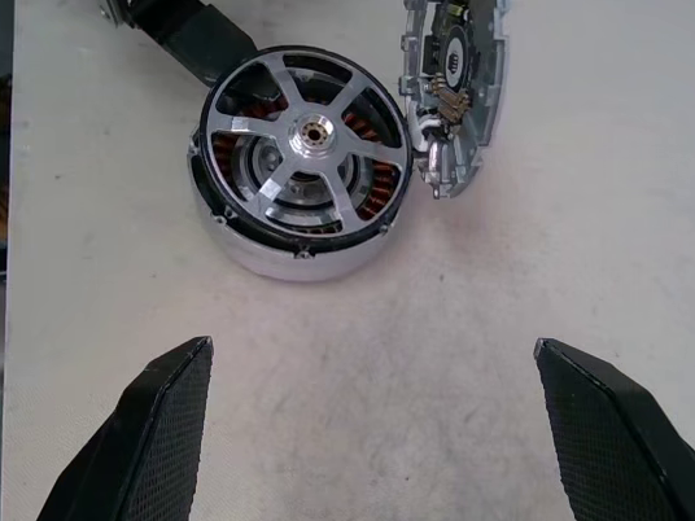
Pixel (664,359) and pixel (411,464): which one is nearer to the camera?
pixel (411,464)

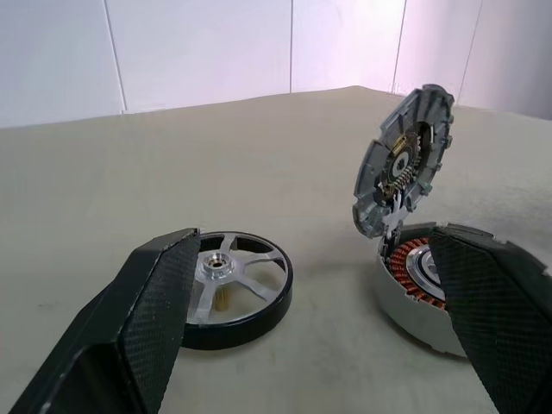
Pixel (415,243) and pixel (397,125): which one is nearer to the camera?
pixel (397,125)

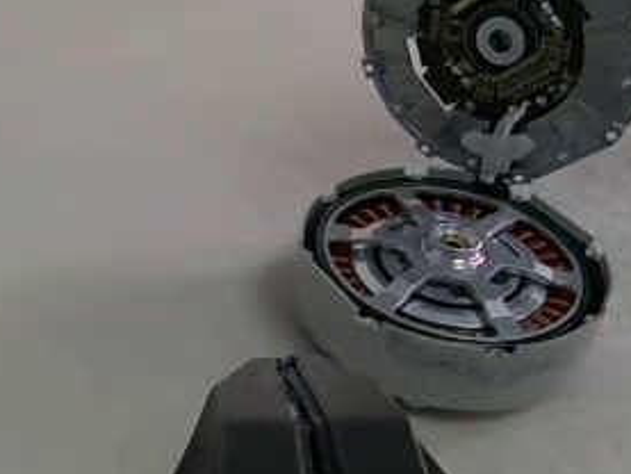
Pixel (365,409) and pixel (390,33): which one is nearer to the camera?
pixel (365,409)

